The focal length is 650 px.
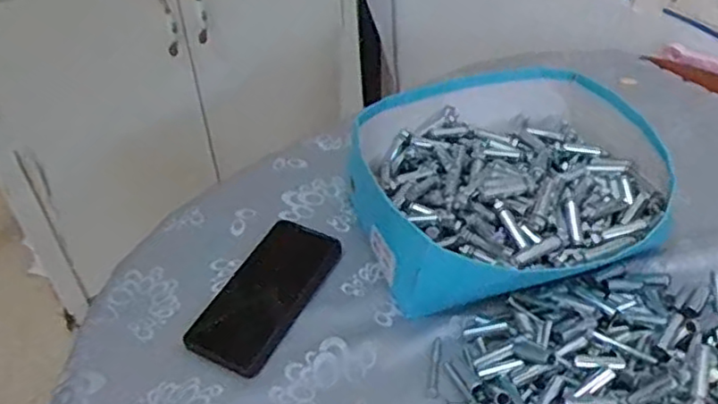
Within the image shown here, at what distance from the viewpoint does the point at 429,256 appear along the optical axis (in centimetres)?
56.1

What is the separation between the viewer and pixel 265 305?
1.996 feet

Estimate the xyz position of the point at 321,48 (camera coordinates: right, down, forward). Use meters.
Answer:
(-0.081, -0.334, 1.427)

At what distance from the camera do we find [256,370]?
563 millimetres

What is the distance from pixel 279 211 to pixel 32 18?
0.676 m

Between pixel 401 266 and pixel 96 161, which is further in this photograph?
pixel 96 161

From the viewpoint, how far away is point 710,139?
30.80 inches

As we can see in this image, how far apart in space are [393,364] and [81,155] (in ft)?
3.333

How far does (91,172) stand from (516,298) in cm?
107.1

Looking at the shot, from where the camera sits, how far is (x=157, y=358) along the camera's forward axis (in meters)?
0.575

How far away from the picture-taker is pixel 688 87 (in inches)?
33.89

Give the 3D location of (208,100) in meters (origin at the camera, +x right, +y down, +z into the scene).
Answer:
(-0.317, -0.214, 1.381)

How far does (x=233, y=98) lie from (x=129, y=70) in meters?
0.232

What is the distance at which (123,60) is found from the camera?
1231 millimetres

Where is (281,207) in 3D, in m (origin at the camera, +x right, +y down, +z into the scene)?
(-0.082, 0.006, 0.699)

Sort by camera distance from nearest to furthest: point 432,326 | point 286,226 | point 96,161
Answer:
point 432,326
point 286,226
point 96,161

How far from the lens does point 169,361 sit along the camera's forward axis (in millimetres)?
571

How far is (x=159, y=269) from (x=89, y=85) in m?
0.732

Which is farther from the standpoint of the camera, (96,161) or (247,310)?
(96,161)

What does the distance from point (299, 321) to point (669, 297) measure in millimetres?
335

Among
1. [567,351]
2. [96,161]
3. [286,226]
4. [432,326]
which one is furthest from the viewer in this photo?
[96,161]

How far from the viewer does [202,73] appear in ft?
4.365
